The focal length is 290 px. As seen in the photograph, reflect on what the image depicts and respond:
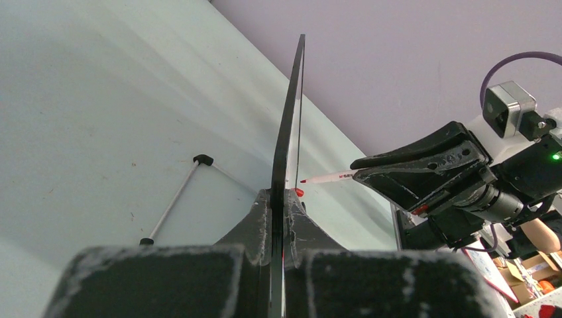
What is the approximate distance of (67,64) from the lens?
30.7 cm

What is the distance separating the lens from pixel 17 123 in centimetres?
23.4

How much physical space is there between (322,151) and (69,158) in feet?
1.593

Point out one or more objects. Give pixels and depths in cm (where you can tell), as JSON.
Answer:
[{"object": "thin white rod", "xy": [172, 202], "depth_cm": 28.9}, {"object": "board", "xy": [289, 126]}]

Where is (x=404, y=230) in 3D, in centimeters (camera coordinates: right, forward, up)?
(27.9, 65.2, -16.3)

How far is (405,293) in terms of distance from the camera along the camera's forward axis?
0.031 m

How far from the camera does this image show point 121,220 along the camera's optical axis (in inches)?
9.58

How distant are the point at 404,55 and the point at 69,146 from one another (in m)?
0.754

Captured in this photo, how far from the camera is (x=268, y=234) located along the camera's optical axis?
0.089 metres

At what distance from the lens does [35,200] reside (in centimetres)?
20.9

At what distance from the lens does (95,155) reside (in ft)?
0.865

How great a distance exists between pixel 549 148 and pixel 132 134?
43.7 cm

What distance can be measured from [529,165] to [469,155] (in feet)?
0.270

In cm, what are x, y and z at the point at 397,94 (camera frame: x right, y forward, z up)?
(32.0, 79.1, 18.1)

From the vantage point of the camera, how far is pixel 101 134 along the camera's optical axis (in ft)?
0.922

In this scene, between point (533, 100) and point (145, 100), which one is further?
point (145, 100)

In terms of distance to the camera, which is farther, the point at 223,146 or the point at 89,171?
the point at 223,146
